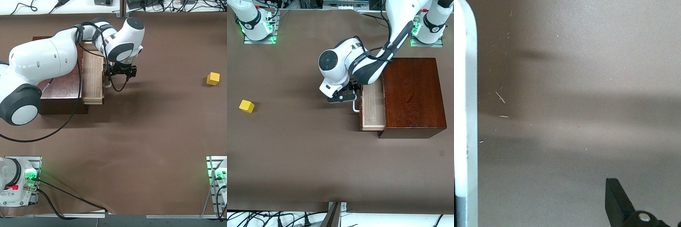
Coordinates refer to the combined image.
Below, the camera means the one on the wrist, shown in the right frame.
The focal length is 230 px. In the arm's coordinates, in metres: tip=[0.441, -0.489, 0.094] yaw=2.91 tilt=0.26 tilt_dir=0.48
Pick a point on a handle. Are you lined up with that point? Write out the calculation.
Handle: pixel (463, 100)
Spot straight below the gripper: (561, 128)
Gap right in the picture ≈ -0.021 m
Gap up in the picture ≈ 0.073 m
Picture right, in the arm's axes = (cos(yaw), sin(yaw)) = (cos(2.91), sin(2.91)) = (-0.973, 0.230)
Picture up, in the arm's axes = (-sin(yaw), cos(yaw)) = (-0.230, -0.973)
Move = gap right × picture right + gap up × picture up = -0.021 × (-0.973, 0.230) + 0.073 × (-0.230, -0.973) = (0.004, -0.076) m
New position = tip + move = (0.441, -0.489) + (0.004, -0.076) = (0.445, -0.565) m
Distance to move = √(0.004² + (-0.076)²) = 0.076 m
Lined up (within 0.02 m)? 0.076 ≥ 0.02, so no
